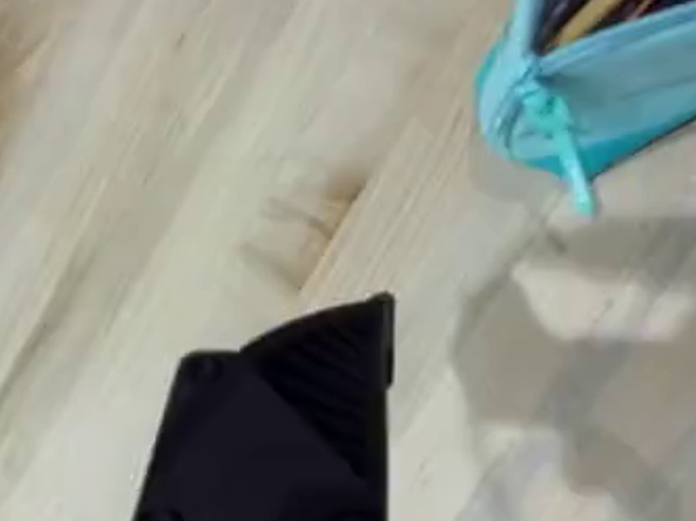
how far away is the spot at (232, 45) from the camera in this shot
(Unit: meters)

0.446

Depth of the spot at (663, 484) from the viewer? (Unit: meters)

0.350

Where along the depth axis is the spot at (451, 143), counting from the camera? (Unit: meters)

0.396

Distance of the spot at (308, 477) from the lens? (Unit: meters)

0.132

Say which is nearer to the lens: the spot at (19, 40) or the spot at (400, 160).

spot at (400, 160)

